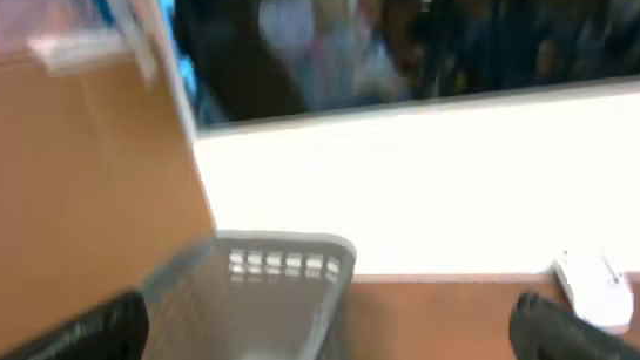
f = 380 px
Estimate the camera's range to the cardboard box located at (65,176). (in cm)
57.9 cm or so.

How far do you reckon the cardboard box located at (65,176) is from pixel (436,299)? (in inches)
About 28.2 in apart.

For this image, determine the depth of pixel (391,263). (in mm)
The depth is 895 mm.

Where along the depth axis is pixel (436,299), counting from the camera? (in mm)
I'd estimate 799 mm.

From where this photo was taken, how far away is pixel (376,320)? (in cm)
Around 77.6 cm.

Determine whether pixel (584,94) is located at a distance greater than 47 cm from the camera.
Yes.

